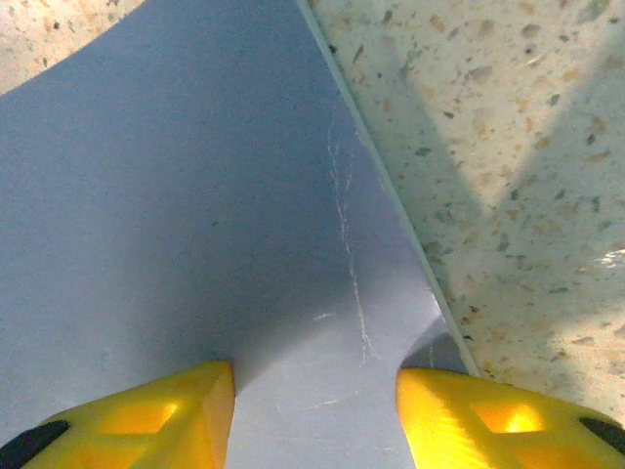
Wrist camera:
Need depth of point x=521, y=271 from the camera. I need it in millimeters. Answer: Its depth is about 72mm.
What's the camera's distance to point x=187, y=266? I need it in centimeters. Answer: Depth: 9.3cm.
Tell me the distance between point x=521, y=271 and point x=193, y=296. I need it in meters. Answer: My estimate is 0.074m.
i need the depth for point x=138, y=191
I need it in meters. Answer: 0.088m, roughly.
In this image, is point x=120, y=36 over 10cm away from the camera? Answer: nope
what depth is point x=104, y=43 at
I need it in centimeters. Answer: 7.7cm from the camera.
